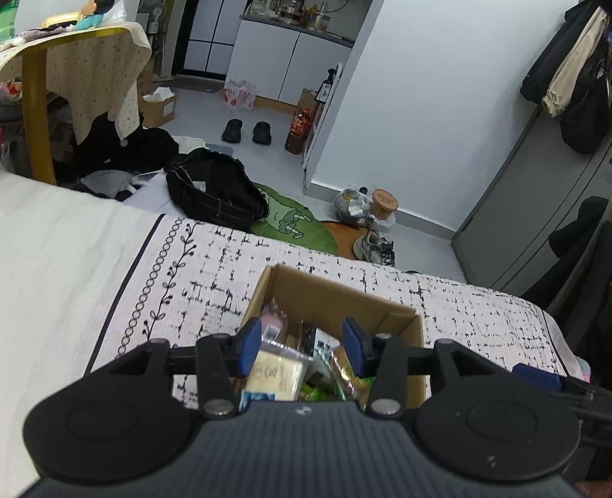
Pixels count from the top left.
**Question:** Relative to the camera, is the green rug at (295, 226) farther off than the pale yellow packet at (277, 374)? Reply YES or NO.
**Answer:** YES

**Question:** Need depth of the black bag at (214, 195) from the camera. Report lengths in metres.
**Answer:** 0.892 m

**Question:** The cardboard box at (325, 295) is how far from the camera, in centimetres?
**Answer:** 26.6 cm

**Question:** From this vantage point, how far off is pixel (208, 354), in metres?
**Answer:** 0.085 m

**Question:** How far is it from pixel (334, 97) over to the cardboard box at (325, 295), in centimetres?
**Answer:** 120.9 cm

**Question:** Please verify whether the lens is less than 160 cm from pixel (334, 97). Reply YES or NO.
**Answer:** YES

